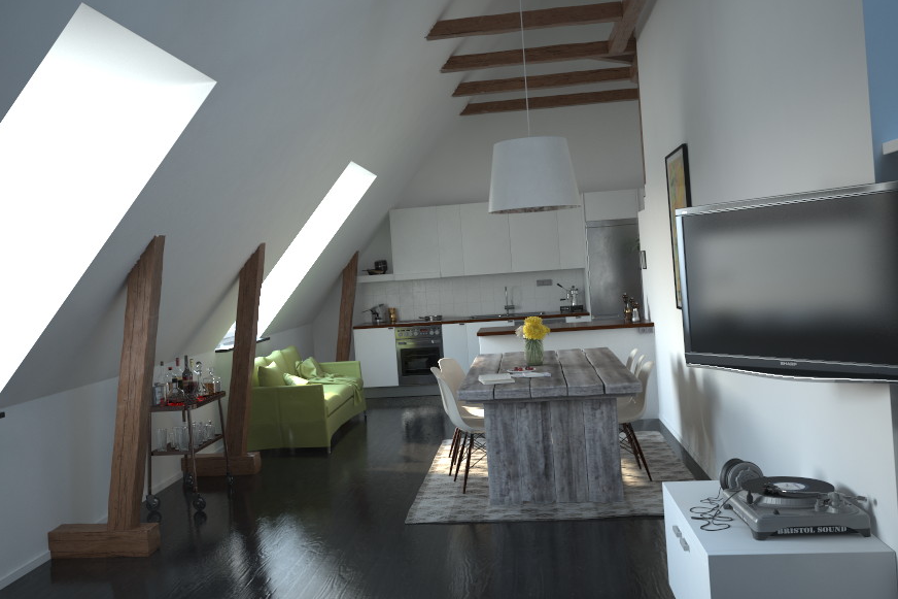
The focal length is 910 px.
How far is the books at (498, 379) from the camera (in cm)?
607.9
